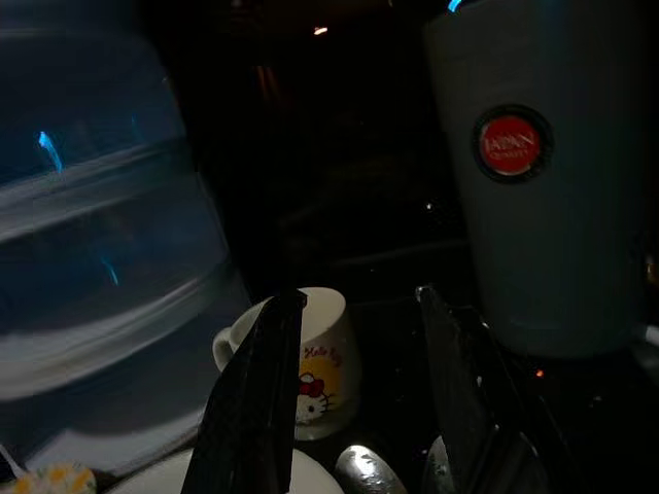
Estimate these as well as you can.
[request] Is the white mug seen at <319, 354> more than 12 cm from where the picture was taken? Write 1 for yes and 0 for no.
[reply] 1
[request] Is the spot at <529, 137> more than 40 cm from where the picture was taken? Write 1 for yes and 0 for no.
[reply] 0
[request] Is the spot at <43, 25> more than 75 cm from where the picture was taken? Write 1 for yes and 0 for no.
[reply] 0
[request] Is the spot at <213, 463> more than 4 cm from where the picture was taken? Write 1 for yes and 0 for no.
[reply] 1
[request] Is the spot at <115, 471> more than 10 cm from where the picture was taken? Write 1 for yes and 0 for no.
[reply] 1
